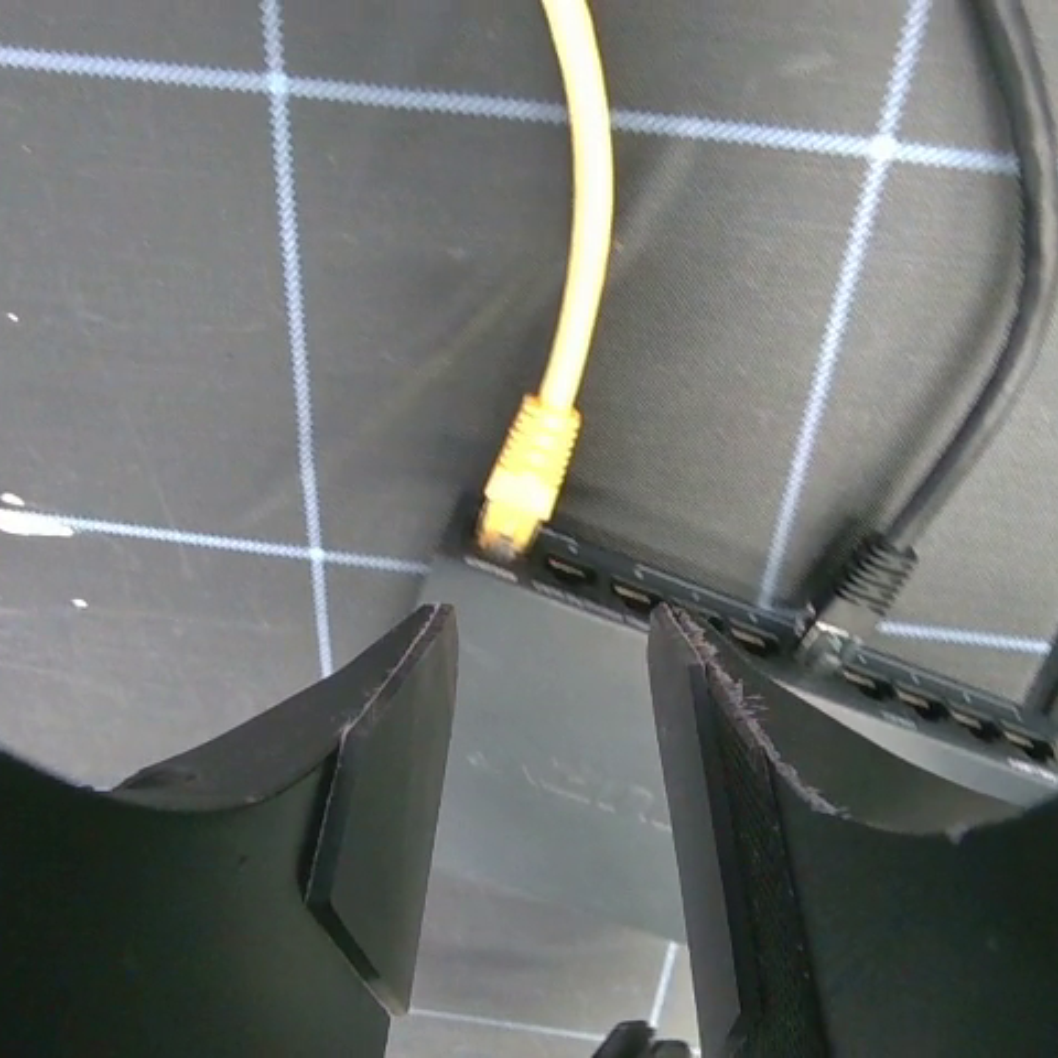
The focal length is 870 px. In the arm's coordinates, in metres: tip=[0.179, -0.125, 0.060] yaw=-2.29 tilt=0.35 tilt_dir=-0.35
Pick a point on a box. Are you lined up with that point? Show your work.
Box: pixel (563, 761)
Going straight down, the gripper lands at: (588, 490)
Offset right in the image ≈ -0.003 m
Offset up in the image ≈ -0.061 m
Image right, in the arm's axes = (cos(yaw), sin(yaw)) = (cos(-2.29), sin(-2.29)) = (-0.659, -0.752)
Image up, in the arm's axes = (-sin(yaw), cos(yaw)) = (0.752, -0.659)
Move = offset right * image right + offset up * image up = -0.003 * (-0.659, -0.752) + (-0.061) * (0.752, -0.659) = (-0.044, 0.042) m
Goal = tip + move = (0.179, -0.125) + (-0.044, 0.042) = (0.135, -0.083) m
Distance to move = sqrt((-0.044)^2 + 0.042^2) = 0.061 m
Lined up (within 0.02 m)? 0.061 >= 0.02, so no
